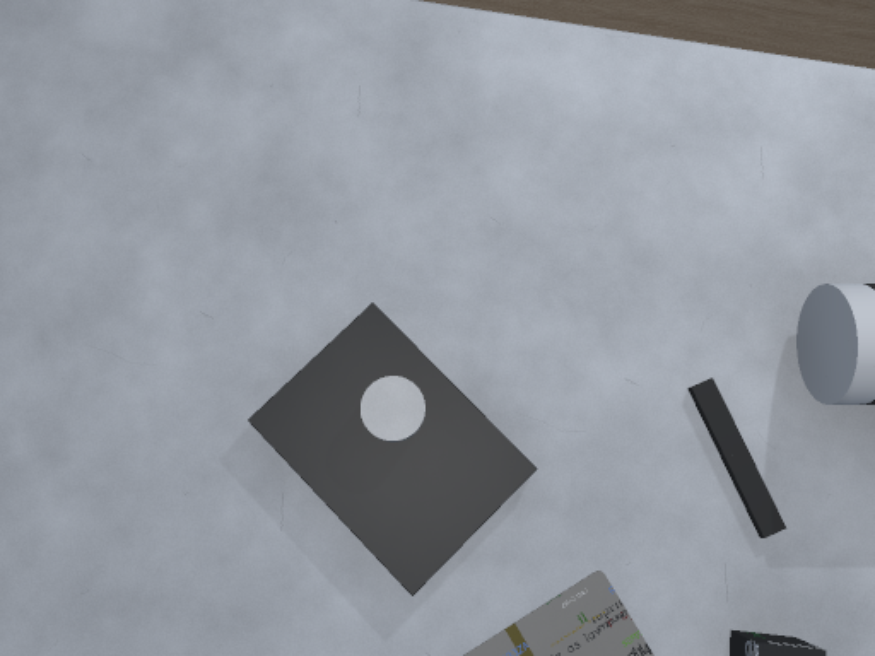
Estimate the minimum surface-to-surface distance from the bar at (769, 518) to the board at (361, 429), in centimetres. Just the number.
8.4
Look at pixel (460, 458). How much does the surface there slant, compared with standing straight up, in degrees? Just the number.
90
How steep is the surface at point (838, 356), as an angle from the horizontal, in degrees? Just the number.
90
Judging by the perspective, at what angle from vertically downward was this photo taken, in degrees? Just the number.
11
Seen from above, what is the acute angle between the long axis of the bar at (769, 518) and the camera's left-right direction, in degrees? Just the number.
67
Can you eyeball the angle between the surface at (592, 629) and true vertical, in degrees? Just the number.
90
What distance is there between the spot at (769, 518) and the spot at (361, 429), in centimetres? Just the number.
19.2
